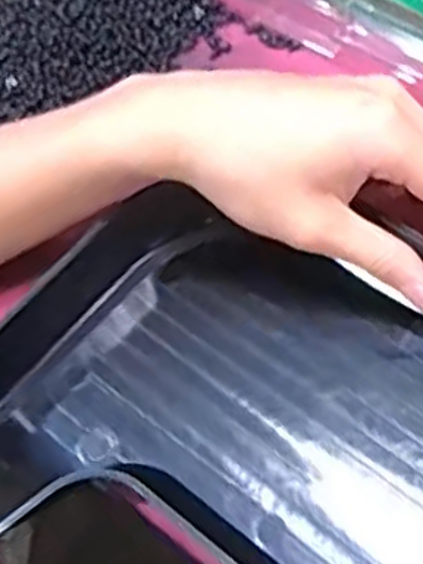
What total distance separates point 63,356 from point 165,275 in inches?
2.16

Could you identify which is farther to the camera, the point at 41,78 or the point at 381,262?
the point at 41,78

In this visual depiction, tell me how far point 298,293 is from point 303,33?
15.1cm

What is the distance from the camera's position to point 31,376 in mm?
382

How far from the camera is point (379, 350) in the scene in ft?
1.20

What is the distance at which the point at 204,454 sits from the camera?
1.182ft

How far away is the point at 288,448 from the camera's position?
1.165ft

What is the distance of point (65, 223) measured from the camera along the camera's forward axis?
373 millimetres

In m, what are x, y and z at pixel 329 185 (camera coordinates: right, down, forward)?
(0.043, -0.035, 0.328)

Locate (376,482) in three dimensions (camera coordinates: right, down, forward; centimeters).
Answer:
(6.3, 7.7, 34.3)

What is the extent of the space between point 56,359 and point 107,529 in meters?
0.81

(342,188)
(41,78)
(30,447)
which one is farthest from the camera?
(41,78)

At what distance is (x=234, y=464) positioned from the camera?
35.6 cm

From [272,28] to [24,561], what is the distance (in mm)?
861

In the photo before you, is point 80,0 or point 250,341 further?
point 80,0

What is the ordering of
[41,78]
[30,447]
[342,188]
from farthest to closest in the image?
1. [41,78]
2. [30,447]
3. [342,188]

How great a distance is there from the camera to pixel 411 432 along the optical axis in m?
0.35

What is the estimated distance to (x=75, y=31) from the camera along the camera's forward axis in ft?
1.52

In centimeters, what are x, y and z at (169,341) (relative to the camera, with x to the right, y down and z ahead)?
(-1.7, 2.5, 38.5)

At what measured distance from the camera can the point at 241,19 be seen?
18.38 inches

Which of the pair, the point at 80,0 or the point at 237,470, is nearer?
the point at 237,470

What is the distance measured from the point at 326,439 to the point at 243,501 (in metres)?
0.04

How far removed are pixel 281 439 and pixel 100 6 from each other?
0.25 meters
